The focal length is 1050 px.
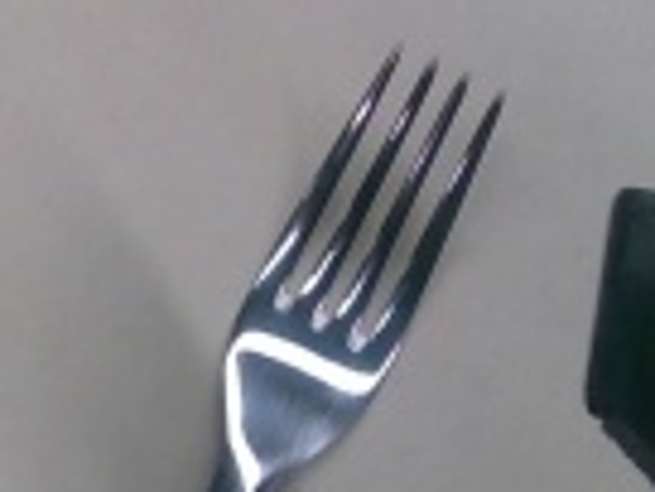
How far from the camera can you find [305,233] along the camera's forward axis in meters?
0.189

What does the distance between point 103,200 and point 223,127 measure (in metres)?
0.026

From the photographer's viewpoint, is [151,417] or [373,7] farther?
[373,7]

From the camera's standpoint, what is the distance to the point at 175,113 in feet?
0.625

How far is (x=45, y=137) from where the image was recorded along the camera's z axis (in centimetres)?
18.4

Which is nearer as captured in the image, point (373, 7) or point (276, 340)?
point (276, 340)

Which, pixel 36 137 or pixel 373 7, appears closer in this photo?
pixel 36 137

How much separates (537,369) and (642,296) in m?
0.093

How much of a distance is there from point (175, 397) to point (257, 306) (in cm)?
2.1

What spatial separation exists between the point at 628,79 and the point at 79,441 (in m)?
0.120

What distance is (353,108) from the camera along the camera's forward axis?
0.648 ft

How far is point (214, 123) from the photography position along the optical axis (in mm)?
192

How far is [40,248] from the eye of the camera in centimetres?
17.8

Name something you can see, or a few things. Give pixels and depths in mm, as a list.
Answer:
- fork (296, 407): 181 mm

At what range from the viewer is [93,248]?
180 mm

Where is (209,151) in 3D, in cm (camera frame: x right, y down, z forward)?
(-2.2, -1.7, 19.0)

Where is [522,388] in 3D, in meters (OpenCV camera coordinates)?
(0.032, 0.024, 0.189)

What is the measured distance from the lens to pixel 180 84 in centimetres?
19.2
